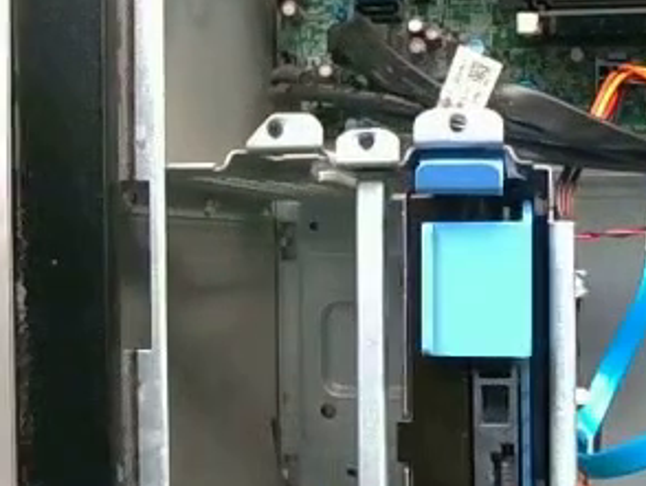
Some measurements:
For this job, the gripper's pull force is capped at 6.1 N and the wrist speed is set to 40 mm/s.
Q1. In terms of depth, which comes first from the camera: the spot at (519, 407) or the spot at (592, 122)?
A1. spot at (519, 407)

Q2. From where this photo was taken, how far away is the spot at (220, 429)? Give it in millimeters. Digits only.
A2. 268

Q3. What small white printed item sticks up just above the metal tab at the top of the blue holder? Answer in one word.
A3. Label

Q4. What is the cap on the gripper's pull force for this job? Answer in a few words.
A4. 6.1 N

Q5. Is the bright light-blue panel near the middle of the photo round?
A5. No, it is roughly rectangular.

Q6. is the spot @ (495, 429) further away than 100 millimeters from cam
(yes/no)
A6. Yes

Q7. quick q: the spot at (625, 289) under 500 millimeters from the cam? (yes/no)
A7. Yes

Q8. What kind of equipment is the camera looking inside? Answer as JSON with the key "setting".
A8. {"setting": "computer case"}

